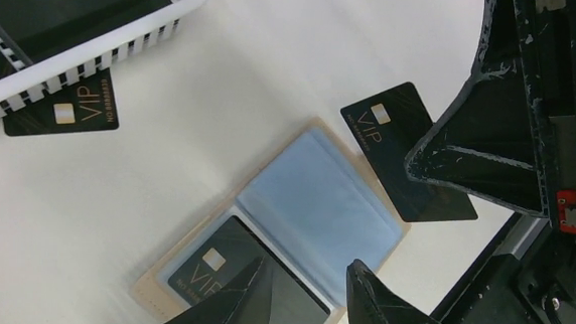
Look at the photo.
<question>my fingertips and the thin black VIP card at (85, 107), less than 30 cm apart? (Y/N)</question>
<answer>Y.</answer>
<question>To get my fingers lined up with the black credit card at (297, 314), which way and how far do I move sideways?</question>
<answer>Left 0.5 cm.</answer>
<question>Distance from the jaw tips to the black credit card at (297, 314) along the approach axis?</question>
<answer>About 2.6 cm.</answer>
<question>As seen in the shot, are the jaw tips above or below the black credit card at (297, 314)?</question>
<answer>Above.</answer>
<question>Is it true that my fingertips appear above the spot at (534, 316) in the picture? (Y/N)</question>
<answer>Y.</answer>
